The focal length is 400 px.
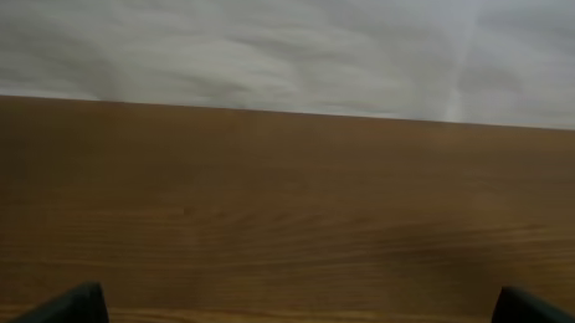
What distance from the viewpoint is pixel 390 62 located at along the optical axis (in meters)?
0.61

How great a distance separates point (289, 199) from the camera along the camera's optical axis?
440 millimetres

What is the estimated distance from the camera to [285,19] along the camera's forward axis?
58.3cm

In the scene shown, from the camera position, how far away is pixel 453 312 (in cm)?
31.8

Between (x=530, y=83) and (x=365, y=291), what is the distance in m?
0.49

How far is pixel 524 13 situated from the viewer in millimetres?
570

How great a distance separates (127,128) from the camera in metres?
0.57

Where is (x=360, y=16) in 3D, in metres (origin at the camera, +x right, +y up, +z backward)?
(0.106, 0.209, -0.578)

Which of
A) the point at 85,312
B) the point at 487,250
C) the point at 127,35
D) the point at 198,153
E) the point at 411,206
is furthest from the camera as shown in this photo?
the point at 127,35

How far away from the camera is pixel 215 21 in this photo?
0.59 metres

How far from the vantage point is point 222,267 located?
0.35 m

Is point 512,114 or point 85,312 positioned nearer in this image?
point 85,312

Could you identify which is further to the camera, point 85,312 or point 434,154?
point 434,154

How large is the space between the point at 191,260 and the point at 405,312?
0.18m

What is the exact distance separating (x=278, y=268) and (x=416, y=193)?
20.3 cm

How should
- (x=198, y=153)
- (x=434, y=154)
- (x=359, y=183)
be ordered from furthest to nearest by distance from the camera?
(x=434, y=154), (x=198, y=153), (x=359, y=183)

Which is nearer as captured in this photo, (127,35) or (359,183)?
(359,183)

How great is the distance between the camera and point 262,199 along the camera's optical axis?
0.44 metres

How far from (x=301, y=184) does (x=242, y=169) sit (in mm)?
75

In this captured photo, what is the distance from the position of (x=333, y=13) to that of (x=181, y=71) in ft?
0.81

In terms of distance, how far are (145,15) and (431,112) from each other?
46.5cm

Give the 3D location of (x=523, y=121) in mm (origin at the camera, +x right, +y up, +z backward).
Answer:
(393, 67, -657)

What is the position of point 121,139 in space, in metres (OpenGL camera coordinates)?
(-0.221, 0.029, -0.538)
